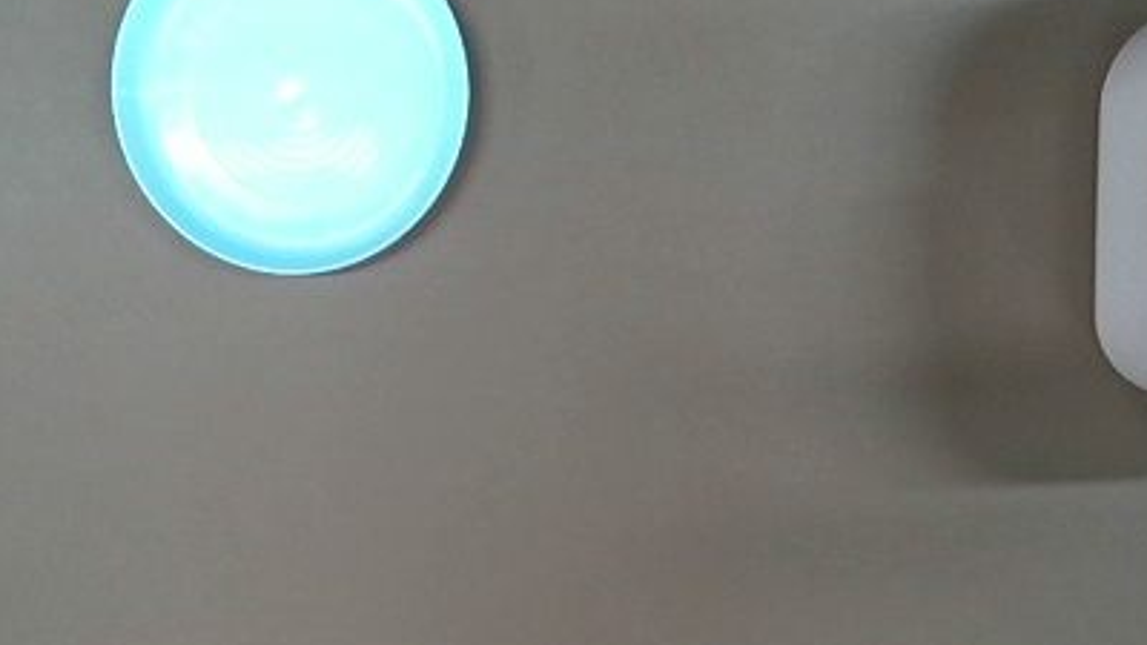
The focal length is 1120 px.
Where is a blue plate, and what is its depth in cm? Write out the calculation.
Position in the image: (293, 55)
Edges: (132, 168), (447, 10)
Apparent size = sqrt((447 - 132)^2 + (168 - 10)^2) = 352 px
Physical size ≈ 18.3 cm
Distance = focal length * physical size / apparent size = 1120 * 18.3 / 352 = 58.2 cm
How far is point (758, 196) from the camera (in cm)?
58.9
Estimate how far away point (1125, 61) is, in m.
0.545
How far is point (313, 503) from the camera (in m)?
0.623
